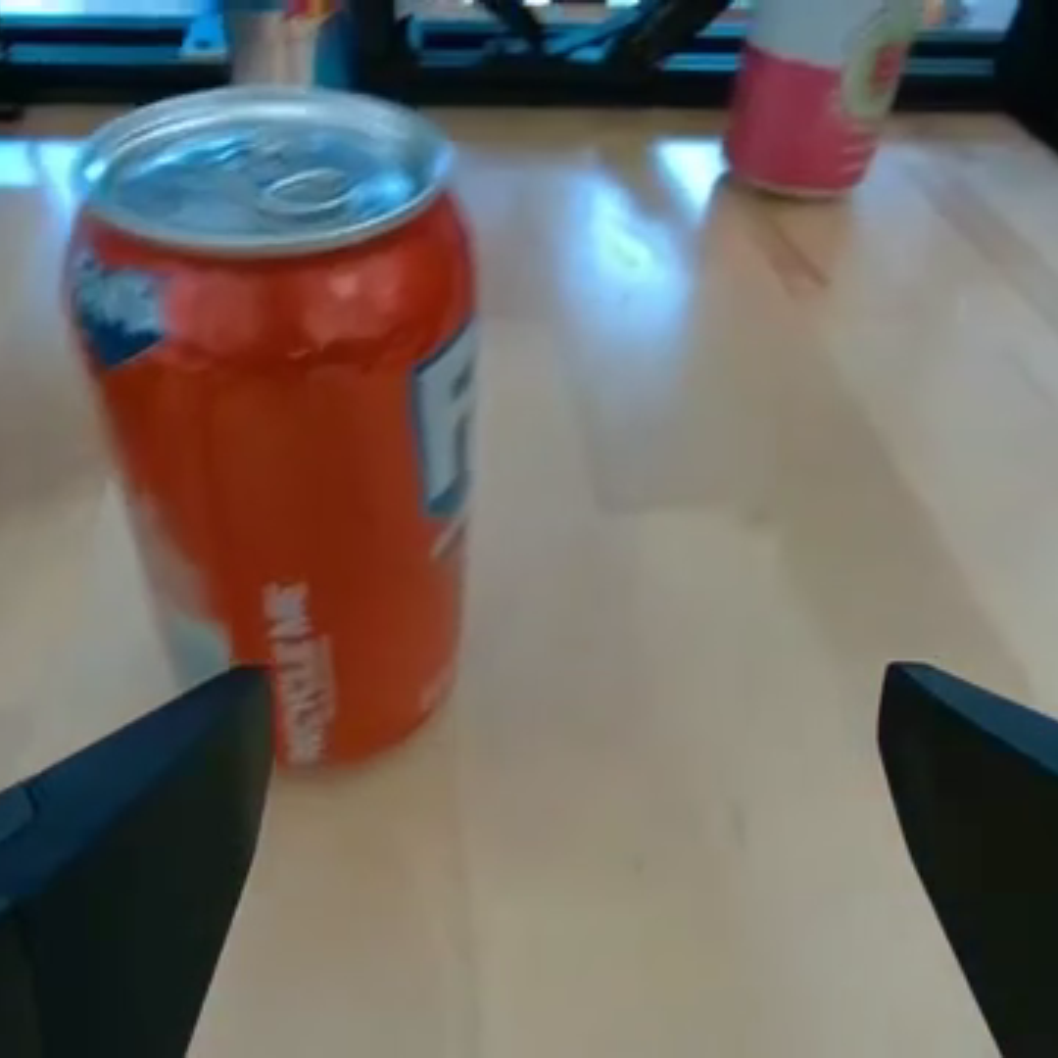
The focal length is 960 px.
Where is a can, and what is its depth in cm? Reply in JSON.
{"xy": [271, 283], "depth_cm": 13.1}
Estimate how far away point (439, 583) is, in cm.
18.2
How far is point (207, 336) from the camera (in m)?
0.132
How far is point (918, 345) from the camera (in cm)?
34.0
